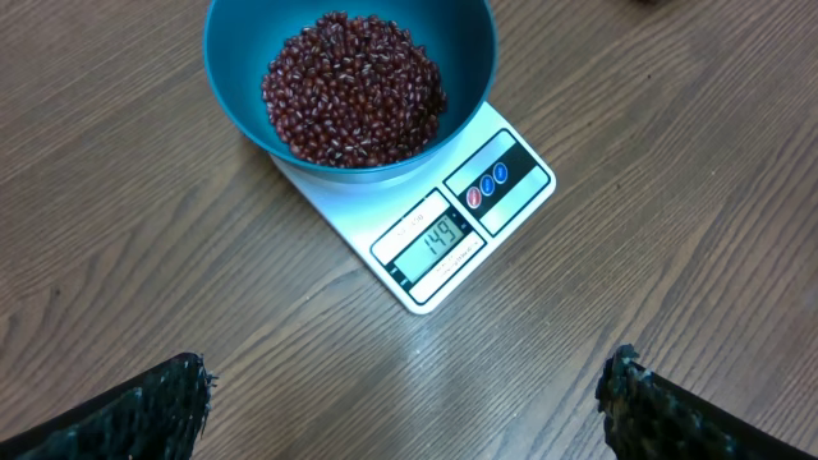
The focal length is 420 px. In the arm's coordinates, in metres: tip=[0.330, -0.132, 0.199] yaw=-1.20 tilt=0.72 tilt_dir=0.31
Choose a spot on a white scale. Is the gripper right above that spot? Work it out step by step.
White scale: pixel (424, 222)
Spot straight below the gripper: (392, 355)
Offset right in the picture ≈ 0.020 m
Offset up in the picture ≈ 0.092 m
Picture right, in the arm's axes = (cos(yaw), sin(yaw)) = (cos(-1.20), sin(-1.20)) = (0.362, -0.932)
Picture up, in the arm's axes = (-sin(yaw), cos(yaw)) = (0.932, 0.362)
Move = offset right * picture right + offset up * picture up = 0.020 * (0.362, -0.932) + 0.092 * (0.932, 0.362) = (0.093, 0.015) m
New position = tip + move = (0.330, -0.132) + (0.093, 0.015) = (0.423, -0.117) m
Distance to move = sqrt(0.093^2 + 0.015^2) = 0.094 m
Lined up (within 0.02 m)? 0.094 >= 0.02, so no
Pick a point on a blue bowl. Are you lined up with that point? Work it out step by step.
Blue bowl: pixel (251, 24)
Spot straight below the gripper: (392, 355)
Offset right in the picture ≈ -0.098 m
Offset up in the picture ≈ 0.204 m
Picture right, in the arm's axes = (cos(yaw), sin(yaw)) = (cos(-1.20), sin(-1.20)) = (0.362, -0.932)
Picture up, in the arm's axes = (-sin(yaw), cos(yaw)) = (0.932, 0.362)
Move = offset right * picture right + offset up * picture up = -0.098 * (0.362, -0.932) + 0.204 * (0.932, 0.362) = (0.155, 0.165) m
New position = tip + move = (0.330, -0.132) + (0.155, 0.165) = (0.485, 0.033) m
Distance to move = sqrt(0.155^2 + 0.165^2) = 0.226 m
Lined up (within 0.02 m)? 0.226 >= 0.02, so no
